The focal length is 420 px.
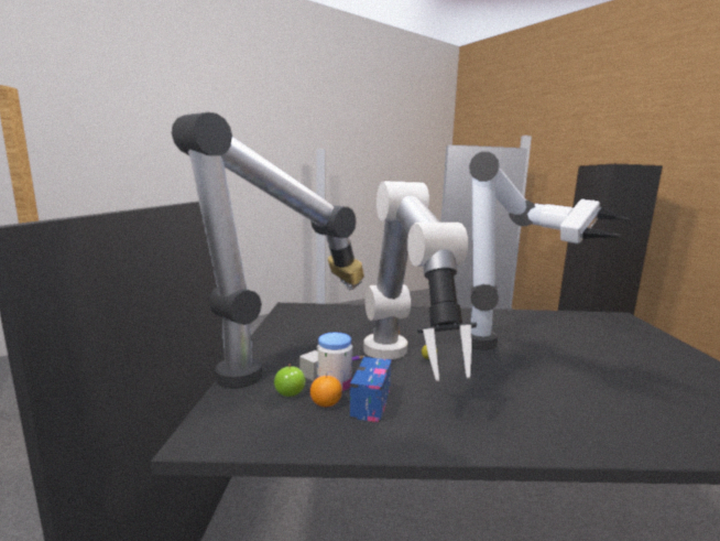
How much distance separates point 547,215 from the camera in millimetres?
1211

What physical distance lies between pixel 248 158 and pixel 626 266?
7.975 ft

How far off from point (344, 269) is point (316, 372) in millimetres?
300

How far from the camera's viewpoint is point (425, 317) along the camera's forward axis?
1.492m

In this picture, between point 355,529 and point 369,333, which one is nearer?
point 369,333

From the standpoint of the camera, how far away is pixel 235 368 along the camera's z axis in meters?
0.980

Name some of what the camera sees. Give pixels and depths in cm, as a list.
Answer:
- jar (335,357): 92.7 cm
- box (370,389): 82.6 cm

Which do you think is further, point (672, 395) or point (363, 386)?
point (672, 395)

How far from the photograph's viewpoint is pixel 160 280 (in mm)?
1100

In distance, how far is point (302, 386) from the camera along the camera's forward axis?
924mm

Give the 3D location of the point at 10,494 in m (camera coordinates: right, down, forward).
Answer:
(-1.280, 0.825, 1.600)

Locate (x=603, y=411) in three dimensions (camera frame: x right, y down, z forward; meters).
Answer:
(0.533, 0.310, 0.881)

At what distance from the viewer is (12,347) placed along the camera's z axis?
67.6cm

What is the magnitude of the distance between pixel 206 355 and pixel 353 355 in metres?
0.545

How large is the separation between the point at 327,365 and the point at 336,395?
0.081 m

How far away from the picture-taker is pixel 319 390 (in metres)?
0.868

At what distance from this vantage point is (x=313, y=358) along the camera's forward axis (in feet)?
3.337

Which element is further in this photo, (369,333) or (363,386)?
(369,333)
